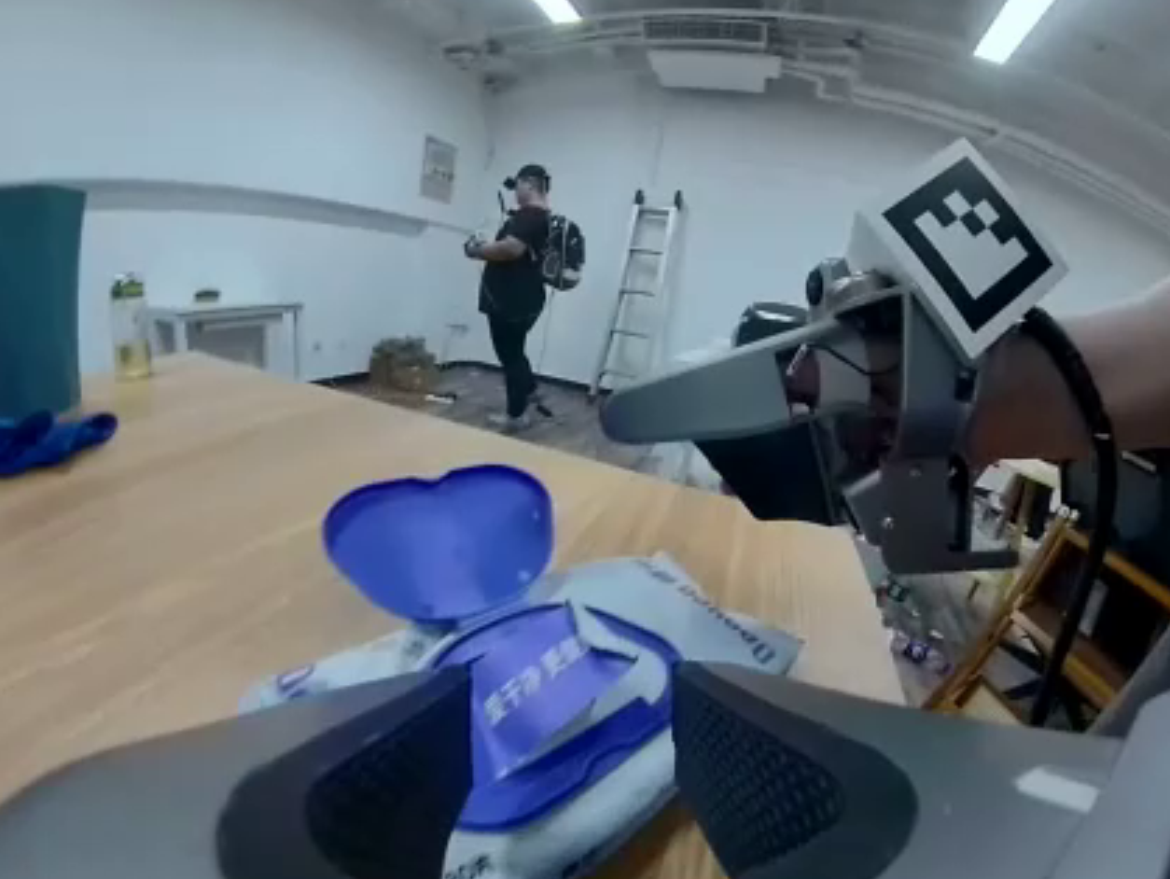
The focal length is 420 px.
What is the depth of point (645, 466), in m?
2.467
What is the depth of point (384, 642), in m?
0.143
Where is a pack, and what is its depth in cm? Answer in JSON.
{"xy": [659, 611], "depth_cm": 18.5}
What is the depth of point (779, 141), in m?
2.801
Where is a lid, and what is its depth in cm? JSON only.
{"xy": [438, 536], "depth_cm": 18.3}
